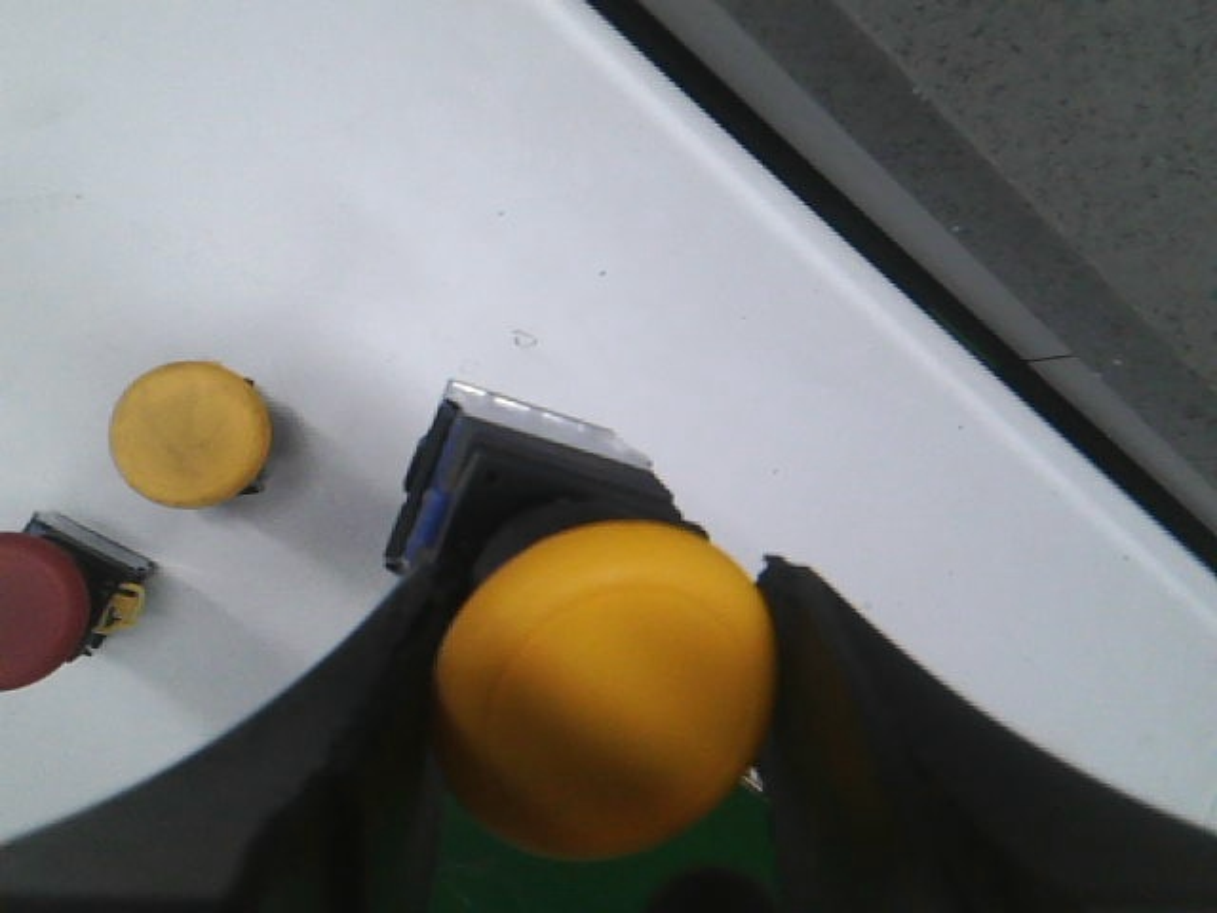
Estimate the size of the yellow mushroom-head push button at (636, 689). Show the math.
Physical size: about 3.9 cm
Edges: (436, 689), (774, 689)
Size in the image = 774 - 436 = 338 px
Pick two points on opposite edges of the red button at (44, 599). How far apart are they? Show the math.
Physical size: about 3.3 cm
Edges: (44, 541), (44, 676)
Size in the image = 676 - 541 = 135 px
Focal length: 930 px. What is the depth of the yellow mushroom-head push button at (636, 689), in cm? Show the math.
Depth = focal length * physical size / size in the image = 930 * 3.9 / 338 = 10.7 cm
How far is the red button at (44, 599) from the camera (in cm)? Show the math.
Depth = focal length * physical size / size in the image = 930 * 3.3 / 135 = 22.7 cm
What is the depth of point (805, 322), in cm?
38.6
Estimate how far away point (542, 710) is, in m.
0.10
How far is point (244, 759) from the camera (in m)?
0.07
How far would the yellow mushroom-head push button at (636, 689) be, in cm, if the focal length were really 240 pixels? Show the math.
Depth = focal length * physical size / size in the image = 240 * 3.9 / 338 = 2.8 cm
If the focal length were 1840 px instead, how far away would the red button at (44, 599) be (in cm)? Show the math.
Depth = focal length * physical size / size in the image = 1840 * 3.3 / 135 = 45.0 cm
